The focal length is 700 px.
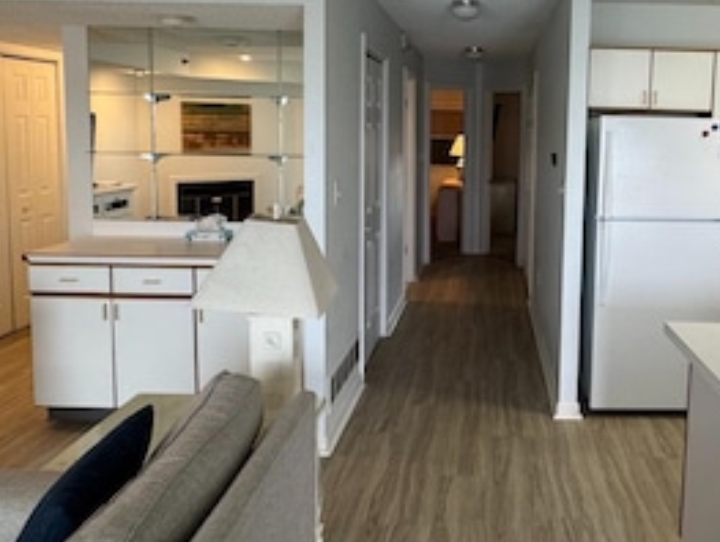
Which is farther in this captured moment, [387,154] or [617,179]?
[387,154]

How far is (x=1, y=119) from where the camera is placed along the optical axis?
5210 mm

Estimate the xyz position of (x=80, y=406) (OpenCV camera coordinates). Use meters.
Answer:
(-1.31, 0.63, 3.92)

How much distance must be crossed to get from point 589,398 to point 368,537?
161cm

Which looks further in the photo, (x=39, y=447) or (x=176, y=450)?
(x=39, y=447)

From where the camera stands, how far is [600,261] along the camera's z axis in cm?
357

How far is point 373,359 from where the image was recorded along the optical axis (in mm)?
4829

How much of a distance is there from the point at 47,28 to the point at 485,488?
347 centimetres

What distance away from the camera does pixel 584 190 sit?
3.68 m

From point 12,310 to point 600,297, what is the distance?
4.11 metres

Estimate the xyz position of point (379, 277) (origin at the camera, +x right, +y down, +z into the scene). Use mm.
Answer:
(190, 20, 5021)

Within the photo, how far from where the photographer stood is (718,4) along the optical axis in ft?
12.5

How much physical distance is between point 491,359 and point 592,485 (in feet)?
5.82

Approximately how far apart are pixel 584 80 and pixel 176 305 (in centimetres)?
234

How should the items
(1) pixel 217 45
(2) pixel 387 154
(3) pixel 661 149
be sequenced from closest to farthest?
1. (3) pixel 661 149
2. (1) pixel 217 45
3. (2) pixel 387 154

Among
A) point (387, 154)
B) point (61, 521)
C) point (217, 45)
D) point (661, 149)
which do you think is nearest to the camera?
point (61, 521)

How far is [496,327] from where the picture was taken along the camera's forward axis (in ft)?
18.1

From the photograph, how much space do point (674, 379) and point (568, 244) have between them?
94 centimetres

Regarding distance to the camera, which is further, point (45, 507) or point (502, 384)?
point (502, 384)

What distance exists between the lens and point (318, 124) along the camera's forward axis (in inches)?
125

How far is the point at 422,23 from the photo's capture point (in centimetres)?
513

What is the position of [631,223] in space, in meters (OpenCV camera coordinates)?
(1.46, -0.26, 3.51)

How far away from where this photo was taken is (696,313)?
3.54 meters
